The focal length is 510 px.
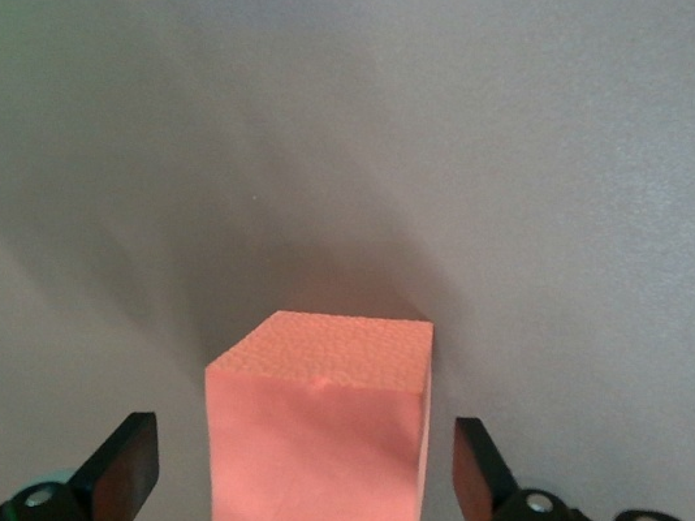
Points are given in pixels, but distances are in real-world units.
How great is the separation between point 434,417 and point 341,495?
6.7 centimetres

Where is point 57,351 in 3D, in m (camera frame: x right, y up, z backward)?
(-0.126, -0.039, -0.216)

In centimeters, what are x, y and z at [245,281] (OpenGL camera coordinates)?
(-3.8, -0.8, -18.9)

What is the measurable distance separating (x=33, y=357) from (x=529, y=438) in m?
0.209

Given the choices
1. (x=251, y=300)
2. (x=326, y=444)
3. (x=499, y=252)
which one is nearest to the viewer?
(x=326, y=444)

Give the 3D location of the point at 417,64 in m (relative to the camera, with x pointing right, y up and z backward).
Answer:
(0.022, 0.061, -0.156)

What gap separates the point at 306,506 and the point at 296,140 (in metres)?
0.112

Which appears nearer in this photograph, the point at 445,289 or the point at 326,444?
the point at 326,444

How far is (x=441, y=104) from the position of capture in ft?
0.517

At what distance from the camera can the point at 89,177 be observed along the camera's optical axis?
0.190 m

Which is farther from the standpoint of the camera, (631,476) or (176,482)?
(176,482)

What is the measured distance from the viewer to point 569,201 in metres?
0.159

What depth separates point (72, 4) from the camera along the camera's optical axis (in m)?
0.172

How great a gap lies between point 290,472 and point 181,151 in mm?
114

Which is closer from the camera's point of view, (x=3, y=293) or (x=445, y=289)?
(x=445, y=289)

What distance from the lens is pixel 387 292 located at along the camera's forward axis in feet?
0.587

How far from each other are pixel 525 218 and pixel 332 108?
7.2 centimetres

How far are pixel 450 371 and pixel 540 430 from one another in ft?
0.126

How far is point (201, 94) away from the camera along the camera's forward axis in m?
0.172

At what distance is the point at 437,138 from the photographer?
16.1 cm

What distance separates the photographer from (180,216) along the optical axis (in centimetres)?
18.7

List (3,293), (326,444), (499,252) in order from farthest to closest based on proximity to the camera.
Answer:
(3,293) > (499,252) > (326,444)

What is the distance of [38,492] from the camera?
10.4 cm
